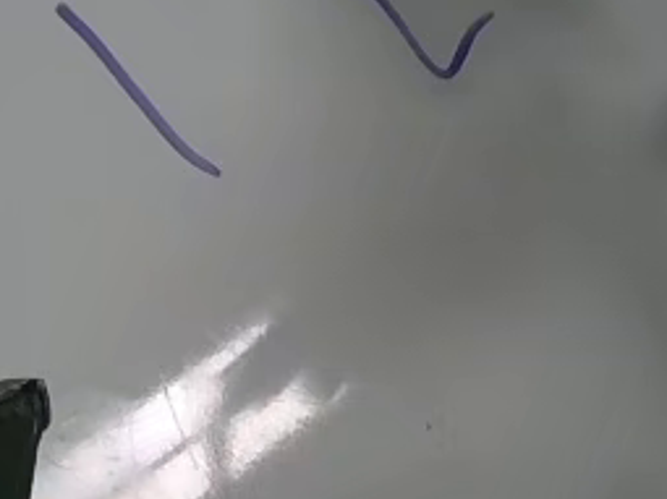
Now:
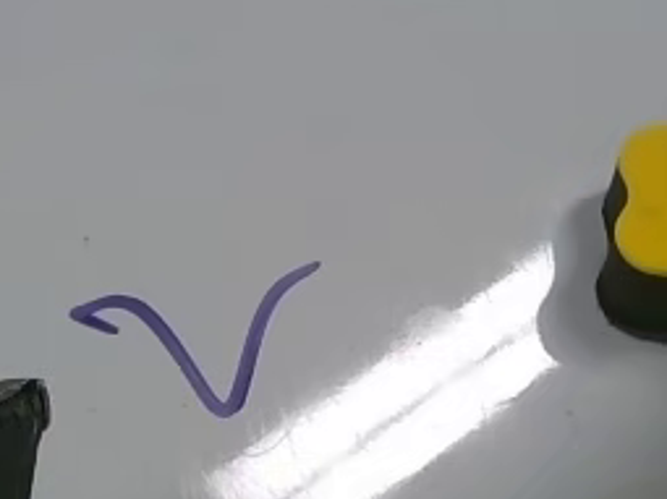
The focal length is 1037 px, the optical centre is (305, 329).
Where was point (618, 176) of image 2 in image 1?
moved
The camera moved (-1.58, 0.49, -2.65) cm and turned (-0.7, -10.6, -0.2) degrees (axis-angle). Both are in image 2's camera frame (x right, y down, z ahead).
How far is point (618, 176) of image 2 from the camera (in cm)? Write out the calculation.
Same point in image 1: it moved, so can't triangulate
Depth ~ 18.9 cm
